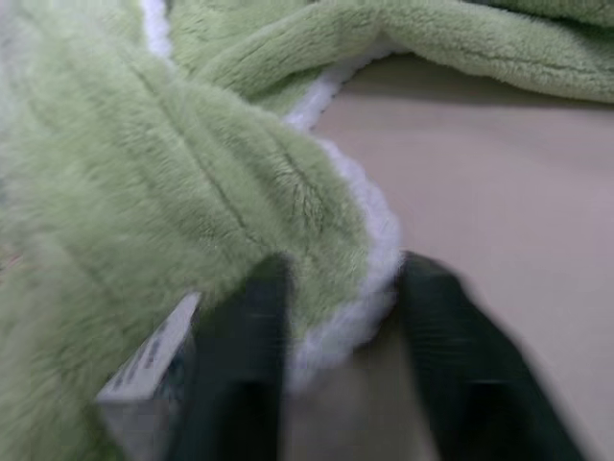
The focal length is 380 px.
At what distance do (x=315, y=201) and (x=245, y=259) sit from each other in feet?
0.084

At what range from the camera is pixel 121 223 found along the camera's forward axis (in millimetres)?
91

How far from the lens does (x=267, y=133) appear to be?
113mm

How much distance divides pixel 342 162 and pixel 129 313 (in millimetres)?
72

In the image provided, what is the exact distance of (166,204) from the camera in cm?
9.6

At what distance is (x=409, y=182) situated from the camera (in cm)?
10.5

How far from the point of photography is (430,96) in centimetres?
12.1

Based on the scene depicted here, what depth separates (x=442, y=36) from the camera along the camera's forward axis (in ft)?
0.366

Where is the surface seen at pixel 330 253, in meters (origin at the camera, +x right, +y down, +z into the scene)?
(0.006, 0.005, 0.101)

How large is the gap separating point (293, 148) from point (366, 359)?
0.063m

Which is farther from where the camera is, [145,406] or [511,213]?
[511,213]

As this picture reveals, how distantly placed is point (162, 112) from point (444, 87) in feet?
0.287

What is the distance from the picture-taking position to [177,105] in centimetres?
10.8

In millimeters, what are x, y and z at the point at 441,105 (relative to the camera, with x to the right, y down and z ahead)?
(43, -40, 119)

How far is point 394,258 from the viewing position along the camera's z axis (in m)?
0.102

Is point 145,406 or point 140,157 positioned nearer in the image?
point 145,406

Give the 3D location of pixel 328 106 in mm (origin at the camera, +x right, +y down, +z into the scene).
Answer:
(7, -40, 118)

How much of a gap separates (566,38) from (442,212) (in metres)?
0.067

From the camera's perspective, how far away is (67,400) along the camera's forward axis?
7.6 cm

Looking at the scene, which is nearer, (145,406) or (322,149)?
(145,406)

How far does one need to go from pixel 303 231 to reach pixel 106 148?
0.180 ft
